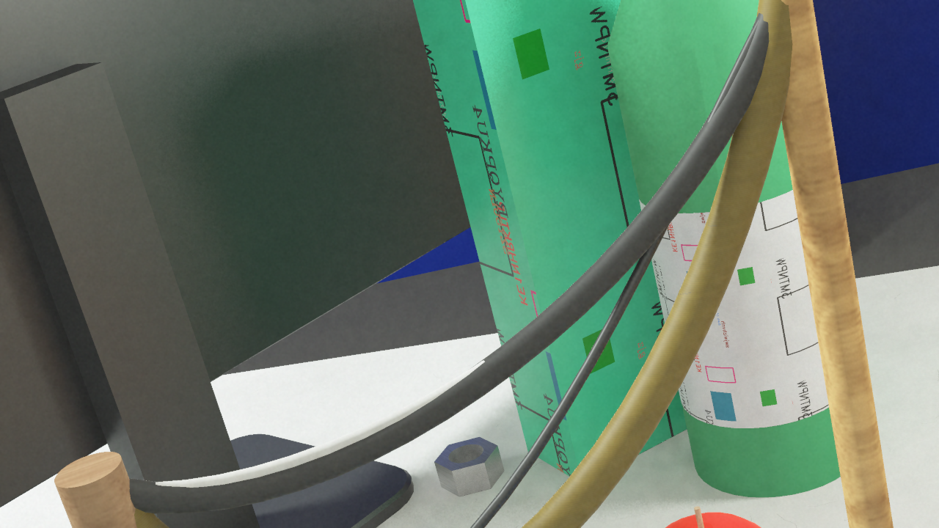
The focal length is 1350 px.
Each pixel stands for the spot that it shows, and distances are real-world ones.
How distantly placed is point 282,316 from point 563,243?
186mm

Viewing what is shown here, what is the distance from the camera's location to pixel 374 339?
2.83m

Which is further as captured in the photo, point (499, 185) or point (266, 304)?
point (266, 304)

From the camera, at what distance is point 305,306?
79.9 centimetres

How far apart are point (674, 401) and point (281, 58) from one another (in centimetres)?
29.6

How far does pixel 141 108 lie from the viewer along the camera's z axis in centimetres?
70.9

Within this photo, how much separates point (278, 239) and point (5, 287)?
6.66 inches

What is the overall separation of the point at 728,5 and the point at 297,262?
31.1 centimetres

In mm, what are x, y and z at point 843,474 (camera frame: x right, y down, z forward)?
(118, 66, 426)

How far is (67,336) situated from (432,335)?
82.76 inches

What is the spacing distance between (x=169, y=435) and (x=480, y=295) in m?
2.23

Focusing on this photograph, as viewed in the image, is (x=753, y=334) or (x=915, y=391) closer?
(x=753, y=334)

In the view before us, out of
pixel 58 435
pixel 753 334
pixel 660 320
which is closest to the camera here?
pixel 753 334

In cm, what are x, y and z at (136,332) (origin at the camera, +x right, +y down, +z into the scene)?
(-16.9, 3.5, 68.5)

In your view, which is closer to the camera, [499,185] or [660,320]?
[499,185]

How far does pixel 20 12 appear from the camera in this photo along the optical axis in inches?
25.88

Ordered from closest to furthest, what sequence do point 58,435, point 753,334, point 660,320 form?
point 753,334 → point 58,435 → point 660,320

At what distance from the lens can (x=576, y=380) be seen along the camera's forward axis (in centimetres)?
39.0

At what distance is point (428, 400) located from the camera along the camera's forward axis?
1.237 feet

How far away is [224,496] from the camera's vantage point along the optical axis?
365 mm

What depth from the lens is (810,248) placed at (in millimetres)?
398

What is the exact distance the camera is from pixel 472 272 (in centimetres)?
307.0

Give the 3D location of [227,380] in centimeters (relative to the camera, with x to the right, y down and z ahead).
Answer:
(-17.8, 8.5, 99.4)
